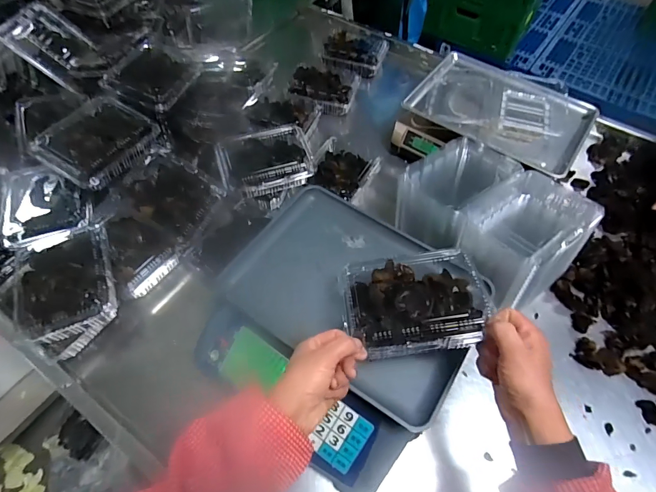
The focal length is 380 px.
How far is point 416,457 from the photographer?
2.058 ft

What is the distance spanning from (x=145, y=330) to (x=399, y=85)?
2.839 feet

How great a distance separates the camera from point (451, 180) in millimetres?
715

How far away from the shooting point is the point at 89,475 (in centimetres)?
114.9

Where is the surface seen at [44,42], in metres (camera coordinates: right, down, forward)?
(-0.554, -0.399, 0.737)

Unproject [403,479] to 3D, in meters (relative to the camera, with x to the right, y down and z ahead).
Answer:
(0.124, 0.385, 0.620)

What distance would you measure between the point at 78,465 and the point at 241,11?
4.559 ft

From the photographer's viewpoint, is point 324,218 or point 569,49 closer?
point 324,218

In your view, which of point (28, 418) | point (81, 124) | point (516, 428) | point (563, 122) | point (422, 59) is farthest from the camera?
point (28, 418)

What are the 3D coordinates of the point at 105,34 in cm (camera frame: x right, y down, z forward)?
(-49.3, -46.8, 83.3)

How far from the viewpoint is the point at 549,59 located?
2.014m

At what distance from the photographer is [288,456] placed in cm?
33.6

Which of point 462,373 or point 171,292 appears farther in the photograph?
point 171,292

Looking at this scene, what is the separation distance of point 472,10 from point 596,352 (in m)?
1.892

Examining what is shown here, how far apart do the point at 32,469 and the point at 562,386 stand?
4.819 feet

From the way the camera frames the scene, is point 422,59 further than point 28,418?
No

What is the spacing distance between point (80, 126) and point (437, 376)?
68.3 centimetres

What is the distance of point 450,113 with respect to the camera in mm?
754

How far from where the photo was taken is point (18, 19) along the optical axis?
2.317ft

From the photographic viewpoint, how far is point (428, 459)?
616 millimetres

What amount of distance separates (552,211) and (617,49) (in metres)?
2.100

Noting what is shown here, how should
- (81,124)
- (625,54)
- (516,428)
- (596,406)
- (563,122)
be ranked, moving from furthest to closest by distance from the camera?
(625,54)
(563,122)
(81,124)
(596,406)
(516,428)

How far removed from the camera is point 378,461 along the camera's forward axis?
0.466 m
